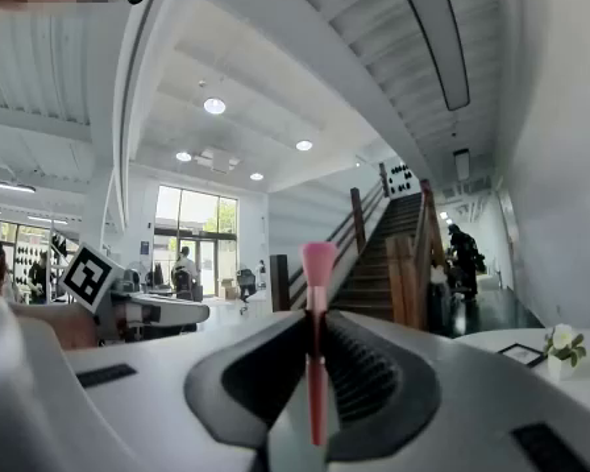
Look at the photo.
Can you tell how much farther the camera is from the spot at x=436, y=277 than from the pink stick at x=318, y=361? Answer in a sentence.
Answer:
The depth of the spot at x=436, y=277 minus the depth of the pink stick at x=318, y=361 comes out to 2.15 m.
Estimate the distance between the camera and the spot at x=266, y=148. Answer in a sentence.
Answer:
The spot at x=266, y=148 is at a depth of 6.47 m.
Estimate how far from the lens the spot at x=241, y=67 is. Answer in a sentence.
Answer:
The range from the camera to the spot at x=241, y=67 is 3.68 m.
The spot at x=177, y=79 — depth? Answer in a sentence.
Answer:
The spot at x=177, y=79 has a depth from the camera of 3.74 m.
What depth would a depth sensor at the camera report for the spot at x=229, y=162? Answer in a sentence.
Answer:
Relative to the camera, the spot at x=229, y=162 sits at a depth of 6.72 m.
